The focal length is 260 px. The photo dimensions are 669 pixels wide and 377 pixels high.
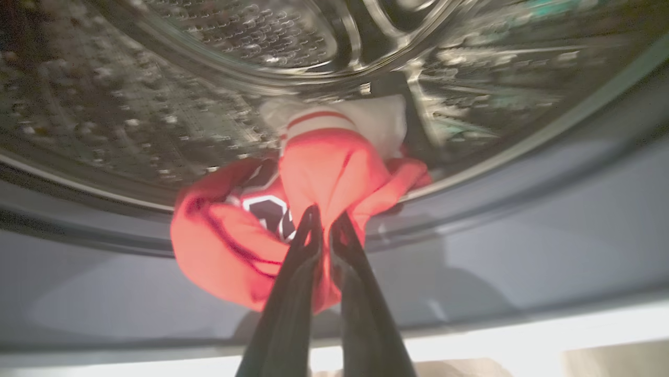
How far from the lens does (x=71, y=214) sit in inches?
6.46

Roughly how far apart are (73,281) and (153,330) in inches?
2.20

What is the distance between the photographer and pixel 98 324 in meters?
0.14

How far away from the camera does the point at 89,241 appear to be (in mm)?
162

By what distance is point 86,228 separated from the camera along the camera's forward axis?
0.541 ft

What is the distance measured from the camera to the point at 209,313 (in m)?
0.16

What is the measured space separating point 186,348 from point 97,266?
7.8 cm

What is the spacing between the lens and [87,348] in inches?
5.31

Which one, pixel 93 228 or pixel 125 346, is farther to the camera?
pixel 93 228

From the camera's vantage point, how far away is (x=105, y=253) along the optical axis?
0.16m

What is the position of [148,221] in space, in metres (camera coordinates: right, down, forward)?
(-0.139, 0.018, 0.187)

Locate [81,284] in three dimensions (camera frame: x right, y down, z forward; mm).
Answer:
(-154, 52, 147)

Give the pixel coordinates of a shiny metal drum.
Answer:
(157, 79)

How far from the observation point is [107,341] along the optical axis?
141 mm

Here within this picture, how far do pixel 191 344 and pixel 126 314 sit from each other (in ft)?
0.14

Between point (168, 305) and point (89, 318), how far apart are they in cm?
4.1
